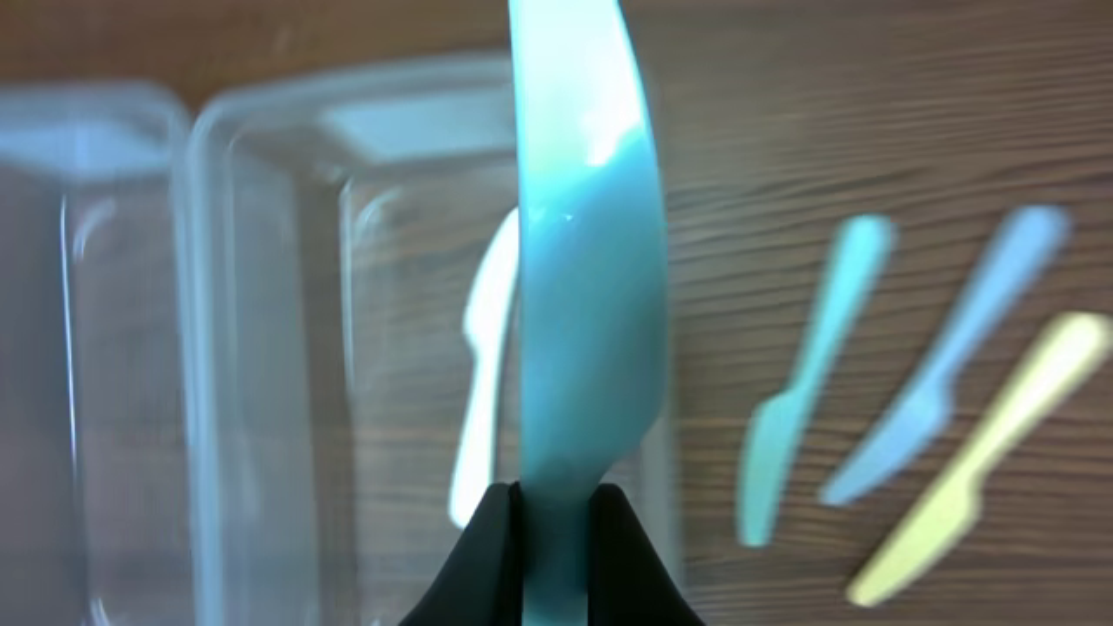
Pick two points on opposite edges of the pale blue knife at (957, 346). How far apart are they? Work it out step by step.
True size ≈ 16.6 cm
Edges: (858, 495), (1052, 207)
Size in the image = √((1052 − 858)² + (495 − 207)²) = 347 px
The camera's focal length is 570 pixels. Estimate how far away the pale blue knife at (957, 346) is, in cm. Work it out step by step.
Distance from the camera = focal length × true size ÷ size in the image = 570 × 16.6 ÷ 347 = 27.3 cm
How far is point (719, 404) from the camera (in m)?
0.291
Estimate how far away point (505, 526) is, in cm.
7.6
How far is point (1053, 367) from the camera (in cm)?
26.6
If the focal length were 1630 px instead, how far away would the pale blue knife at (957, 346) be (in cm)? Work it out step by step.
Distance from the camera = focal length × true size ÷ size in the image = 1630 × 16.6 ÷ 347 = 78.0 cm
